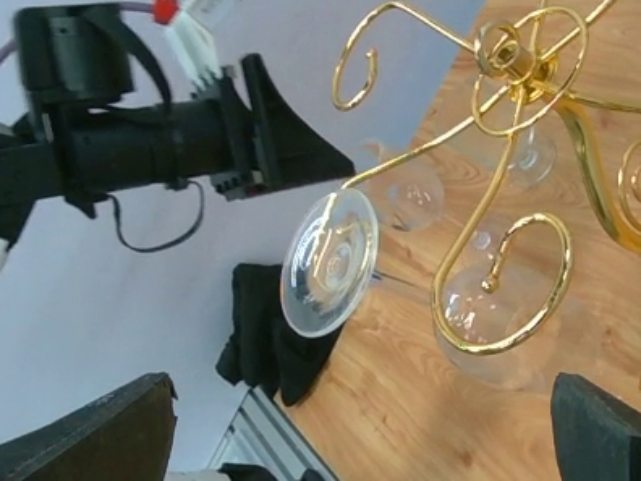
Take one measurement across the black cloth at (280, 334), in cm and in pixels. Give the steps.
Physical size ≈ 13.4 cm
Endpoints: (233, 316), (330, 354)
Size in the image = sqrt((330 - 233)^2 + (354 - 316)^2) = 104 px
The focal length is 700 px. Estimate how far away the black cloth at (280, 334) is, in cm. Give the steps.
Depth = focal length * physical size / size in the image = 700 * 13.4 / 104 = 90.2 cm
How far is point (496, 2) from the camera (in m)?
0.878
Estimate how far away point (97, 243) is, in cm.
81.4
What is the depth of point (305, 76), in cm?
86.8
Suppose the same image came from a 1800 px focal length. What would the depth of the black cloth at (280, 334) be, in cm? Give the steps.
Depth = focal length * physical size / size in the image = 1800 * 13.4 / 104 = 231.9 cm
